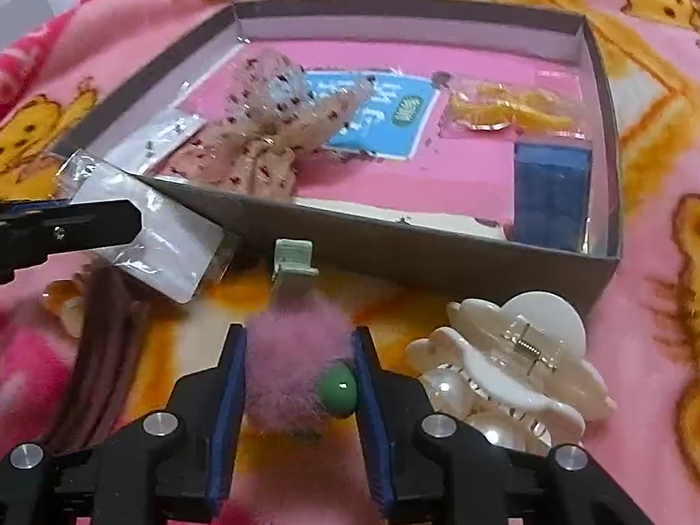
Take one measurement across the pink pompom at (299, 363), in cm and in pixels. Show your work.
Real size: about 3.2 cm
Opposite edges: (299, 303), (299, 430)
Size in pixels = 430 - 303 = 127 px
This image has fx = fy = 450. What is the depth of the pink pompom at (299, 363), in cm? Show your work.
Distance = focal length * real size / size in pixels = 450 * 3.2 / 127 = 11.3 cm
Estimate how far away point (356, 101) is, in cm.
22.5
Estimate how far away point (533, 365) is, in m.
0.114
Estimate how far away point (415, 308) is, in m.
0.171
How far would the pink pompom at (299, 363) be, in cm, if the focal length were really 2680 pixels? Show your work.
Distance = focal length * real size / size in pixels = 2680 * 3.2 / 127 = 67.5 cm
